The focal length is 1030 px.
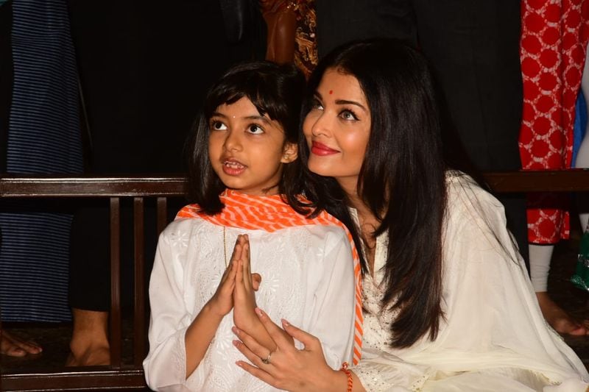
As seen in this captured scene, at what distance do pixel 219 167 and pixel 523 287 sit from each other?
2.74 feet

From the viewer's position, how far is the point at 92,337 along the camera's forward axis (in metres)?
3.37

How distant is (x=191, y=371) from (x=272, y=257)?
349mm

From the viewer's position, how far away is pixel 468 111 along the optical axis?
329cm

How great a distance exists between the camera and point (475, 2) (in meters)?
3.21

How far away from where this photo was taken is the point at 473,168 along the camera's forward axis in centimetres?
276

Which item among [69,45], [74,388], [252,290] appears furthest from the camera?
[69,45]

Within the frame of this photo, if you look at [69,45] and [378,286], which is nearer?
[378,286]

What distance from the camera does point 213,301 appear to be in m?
2.47

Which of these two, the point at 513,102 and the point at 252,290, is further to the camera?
the point at 513,102

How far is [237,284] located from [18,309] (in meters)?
1.32

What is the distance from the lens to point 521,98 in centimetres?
339

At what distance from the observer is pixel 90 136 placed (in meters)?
3.67

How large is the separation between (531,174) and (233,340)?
99 centimetres

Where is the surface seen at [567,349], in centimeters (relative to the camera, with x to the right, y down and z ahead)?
(72, 40, 271)

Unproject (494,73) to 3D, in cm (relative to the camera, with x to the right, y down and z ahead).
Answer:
(64, -39, 328)

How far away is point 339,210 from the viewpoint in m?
2.80

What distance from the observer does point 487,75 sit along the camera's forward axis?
3268mm

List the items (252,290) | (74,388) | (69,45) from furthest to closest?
(69,45), (74,388), (252,290)

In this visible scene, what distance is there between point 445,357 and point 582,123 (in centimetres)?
180

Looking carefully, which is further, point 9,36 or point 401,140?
point 9,36

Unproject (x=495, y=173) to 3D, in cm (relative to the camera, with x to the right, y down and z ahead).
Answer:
(57, -6, 291)

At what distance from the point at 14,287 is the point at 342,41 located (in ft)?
4.46
